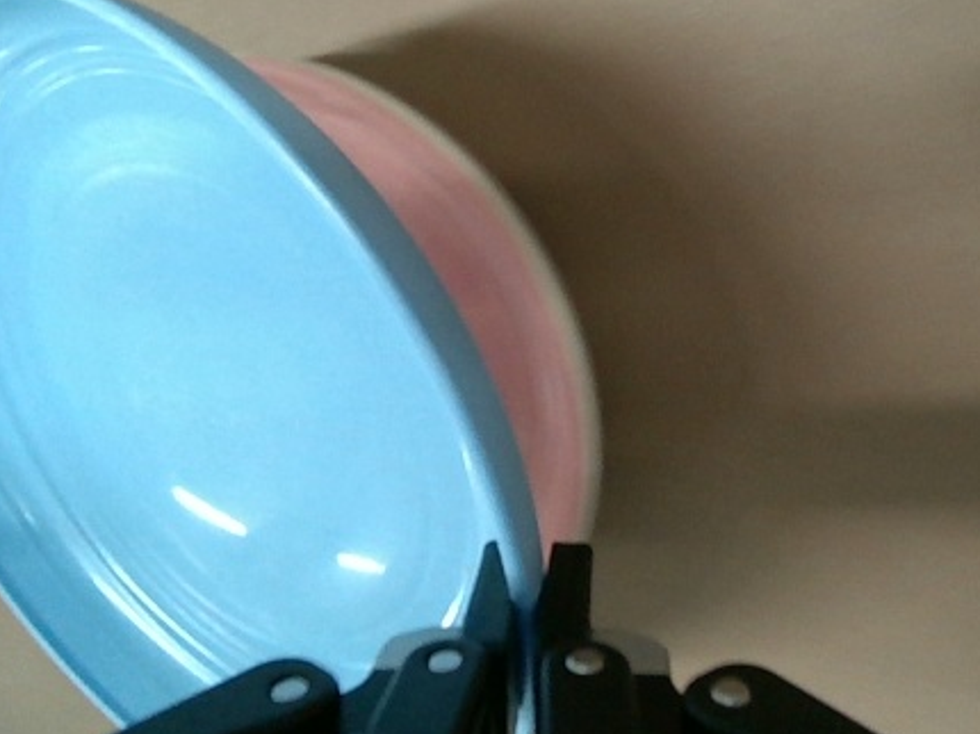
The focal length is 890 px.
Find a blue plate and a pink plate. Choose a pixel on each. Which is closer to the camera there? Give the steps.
Blue plate: at (162, 343), depth: about 18.8 cm
Pink plate: at (543, 343), depth: about 24.1 cm
Depths: 18.8 < 24.1
Closer to the camera: blue plate
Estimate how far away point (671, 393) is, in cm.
24.4
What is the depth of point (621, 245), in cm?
23.5
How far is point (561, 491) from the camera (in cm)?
23.8
